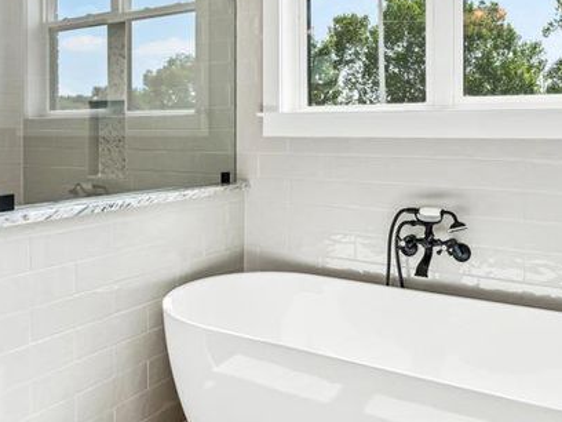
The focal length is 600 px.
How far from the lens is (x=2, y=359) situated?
1.78 m

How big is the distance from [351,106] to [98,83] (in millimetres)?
1032

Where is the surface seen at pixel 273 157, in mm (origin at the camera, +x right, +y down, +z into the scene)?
(-35, -243, 2638)

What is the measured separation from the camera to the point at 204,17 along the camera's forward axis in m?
2.53

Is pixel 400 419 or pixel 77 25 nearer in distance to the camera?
pixel 400 419

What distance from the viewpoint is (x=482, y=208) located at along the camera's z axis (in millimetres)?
2189

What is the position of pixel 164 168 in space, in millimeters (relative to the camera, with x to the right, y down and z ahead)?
(-471, -177, 2408)

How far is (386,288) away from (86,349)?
41.8 inches

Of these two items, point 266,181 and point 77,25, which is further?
point 266,181

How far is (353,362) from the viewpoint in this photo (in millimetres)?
1585

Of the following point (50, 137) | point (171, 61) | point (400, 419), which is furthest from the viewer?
point (171, 61)

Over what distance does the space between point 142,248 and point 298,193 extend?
2.38 ft

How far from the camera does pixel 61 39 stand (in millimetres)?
2027

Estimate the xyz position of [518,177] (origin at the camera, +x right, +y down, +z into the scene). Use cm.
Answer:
(83, -13, 210)

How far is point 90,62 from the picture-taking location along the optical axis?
6.97 ft

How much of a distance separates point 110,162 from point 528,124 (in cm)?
149

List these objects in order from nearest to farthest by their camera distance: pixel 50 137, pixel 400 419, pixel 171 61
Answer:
pixel 400 419, pixel 50 137, pixel 171 61

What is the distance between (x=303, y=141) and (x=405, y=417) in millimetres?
1295

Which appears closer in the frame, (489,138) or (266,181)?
(489,138)

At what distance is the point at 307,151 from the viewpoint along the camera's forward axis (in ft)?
8.34

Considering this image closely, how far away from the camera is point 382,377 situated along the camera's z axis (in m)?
1.55

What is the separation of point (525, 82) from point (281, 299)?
1230mm

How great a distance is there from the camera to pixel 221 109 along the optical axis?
2.67 meters
